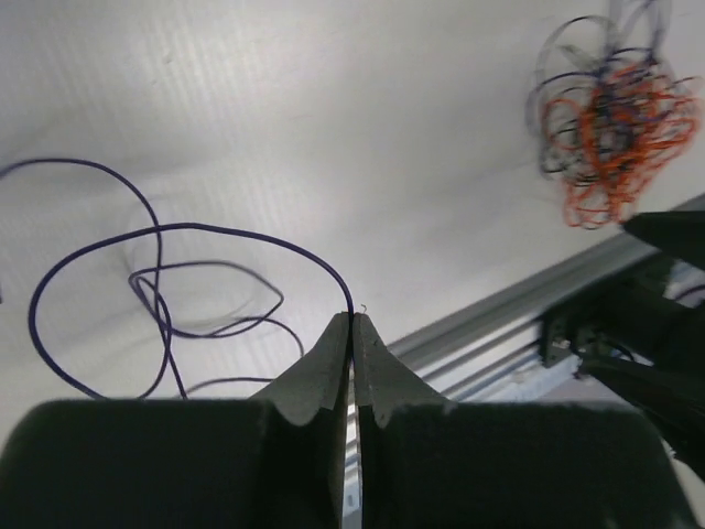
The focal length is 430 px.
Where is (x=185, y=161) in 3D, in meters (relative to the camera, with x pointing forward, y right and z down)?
(0.206, -0.081, -0.053)

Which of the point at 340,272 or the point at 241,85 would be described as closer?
the point at 241,85

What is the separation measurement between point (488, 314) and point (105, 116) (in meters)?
0.314

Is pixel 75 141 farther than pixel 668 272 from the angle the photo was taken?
No

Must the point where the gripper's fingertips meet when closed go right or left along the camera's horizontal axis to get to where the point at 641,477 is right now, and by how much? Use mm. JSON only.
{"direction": "right", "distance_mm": 21}

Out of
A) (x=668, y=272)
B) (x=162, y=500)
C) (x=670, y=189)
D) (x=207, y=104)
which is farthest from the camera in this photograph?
(x=668, y=272)

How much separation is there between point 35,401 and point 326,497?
0.226 meters

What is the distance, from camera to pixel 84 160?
0.187 m

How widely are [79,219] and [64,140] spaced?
0.035 metres

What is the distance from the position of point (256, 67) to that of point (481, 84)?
5.71 inches

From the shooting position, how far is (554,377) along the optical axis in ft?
1.556

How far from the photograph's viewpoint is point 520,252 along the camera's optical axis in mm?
359

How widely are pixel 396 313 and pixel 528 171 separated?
146 mm

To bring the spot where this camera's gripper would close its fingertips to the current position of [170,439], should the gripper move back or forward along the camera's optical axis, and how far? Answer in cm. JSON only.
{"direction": "back", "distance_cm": 11.8}

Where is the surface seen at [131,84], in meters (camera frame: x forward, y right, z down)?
(0.184, -0.096, -0.080)

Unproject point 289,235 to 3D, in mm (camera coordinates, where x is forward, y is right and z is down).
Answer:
(249, -38, -21)

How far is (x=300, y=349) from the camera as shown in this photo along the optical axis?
28.8 centimetres

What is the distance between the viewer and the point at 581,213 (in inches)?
14.83

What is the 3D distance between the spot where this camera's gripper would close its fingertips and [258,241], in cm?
11.1

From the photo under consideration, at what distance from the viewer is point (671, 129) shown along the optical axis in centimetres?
35.1

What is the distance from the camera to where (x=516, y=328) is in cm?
40.1

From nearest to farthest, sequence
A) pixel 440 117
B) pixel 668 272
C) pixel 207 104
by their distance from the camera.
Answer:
1. pixel 207 104
2. pixel 440 117
3. pixel 668 272

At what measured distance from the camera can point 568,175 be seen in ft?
1.137

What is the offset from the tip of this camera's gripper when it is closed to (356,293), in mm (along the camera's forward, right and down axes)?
(142, 3, -2)

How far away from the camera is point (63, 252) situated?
19.7cm

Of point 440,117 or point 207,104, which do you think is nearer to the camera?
point 207,104

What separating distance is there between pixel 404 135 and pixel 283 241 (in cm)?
9.7
